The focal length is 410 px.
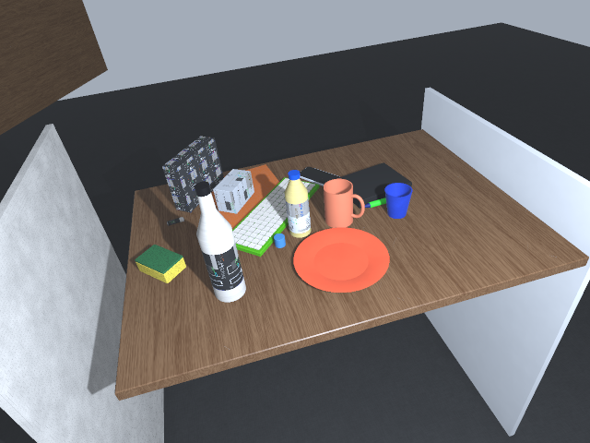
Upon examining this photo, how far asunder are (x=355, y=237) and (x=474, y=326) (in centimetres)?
77.9

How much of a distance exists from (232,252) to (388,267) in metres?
0.385

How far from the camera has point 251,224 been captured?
1.159 m

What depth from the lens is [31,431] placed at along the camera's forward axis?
779mm

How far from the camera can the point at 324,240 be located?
1.085 metres

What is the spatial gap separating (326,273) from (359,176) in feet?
1.380

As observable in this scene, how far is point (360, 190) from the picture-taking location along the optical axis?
1227 millimetres

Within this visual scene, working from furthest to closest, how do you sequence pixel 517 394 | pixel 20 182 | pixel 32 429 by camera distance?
pixel 517 394 → pixel 20 182 → pixel 32 429

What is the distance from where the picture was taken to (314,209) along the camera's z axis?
1216 millimetres

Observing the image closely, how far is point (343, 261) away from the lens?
102.2cm

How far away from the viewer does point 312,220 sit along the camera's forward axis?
1.177 meters

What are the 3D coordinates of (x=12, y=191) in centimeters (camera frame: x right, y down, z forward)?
(-63.5, -6.7, 91.1)

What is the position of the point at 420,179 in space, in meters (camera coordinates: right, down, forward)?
(0.401, -0.134, 1.293)

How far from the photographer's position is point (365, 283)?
94.1cm

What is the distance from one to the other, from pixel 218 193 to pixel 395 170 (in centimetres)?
59.0

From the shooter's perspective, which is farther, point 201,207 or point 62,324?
point 62,324

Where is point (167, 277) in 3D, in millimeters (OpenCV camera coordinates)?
(-320, 140, 1014)

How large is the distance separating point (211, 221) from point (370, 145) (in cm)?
85.9

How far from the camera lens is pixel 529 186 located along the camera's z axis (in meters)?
1.095

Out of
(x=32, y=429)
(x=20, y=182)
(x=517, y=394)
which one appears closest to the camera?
(x=32, y=429)

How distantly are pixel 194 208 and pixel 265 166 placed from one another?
312 millimetres

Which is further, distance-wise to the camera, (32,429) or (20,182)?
(20,182)
